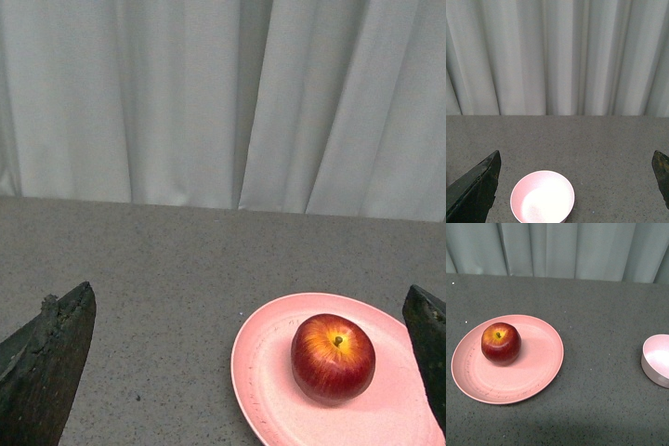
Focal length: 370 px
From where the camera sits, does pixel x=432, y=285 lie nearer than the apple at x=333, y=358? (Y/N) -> N
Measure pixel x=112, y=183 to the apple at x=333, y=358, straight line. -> 49.1cm
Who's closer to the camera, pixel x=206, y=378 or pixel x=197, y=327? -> The nearer one is pixel x=206, y=378.
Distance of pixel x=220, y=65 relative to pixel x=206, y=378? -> About 43.9cm, straight-line.
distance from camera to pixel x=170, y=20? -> It's about 53.5cm away.
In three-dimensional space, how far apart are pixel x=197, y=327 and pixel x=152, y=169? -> Best guess: 32.3cm.
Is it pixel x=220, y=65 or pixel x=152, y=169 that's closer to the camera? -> Going with pixel x=220, y=65.
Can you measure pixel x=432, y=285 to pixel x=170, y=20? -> Looks like 54.8cm.
